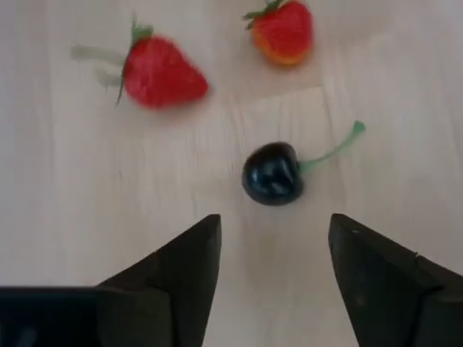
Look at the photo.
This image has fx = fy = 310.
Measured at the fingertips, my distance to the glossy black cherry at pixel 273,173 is 1 in.
